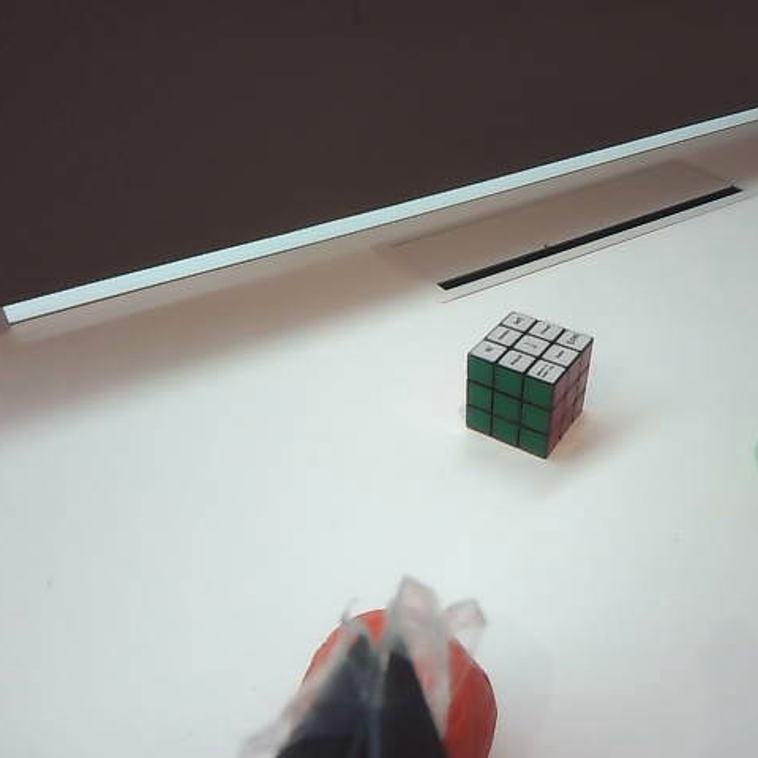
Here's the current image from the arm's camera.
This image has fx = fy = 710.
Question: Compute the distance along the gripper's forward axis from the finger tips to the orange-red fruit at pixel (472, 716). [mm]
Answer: 98 millimeters along the approach axis.

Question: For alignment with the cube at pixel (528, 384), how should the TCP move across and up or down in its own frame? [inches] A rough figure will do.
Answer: Shift 2 inches to the right and 5 inches down.

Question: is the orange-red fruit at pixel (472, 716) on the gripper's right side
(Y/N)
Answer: Y.

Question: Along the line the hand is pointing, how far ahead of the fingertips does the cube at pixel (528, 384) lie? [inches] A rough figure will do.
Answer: Approximately 11 inches.

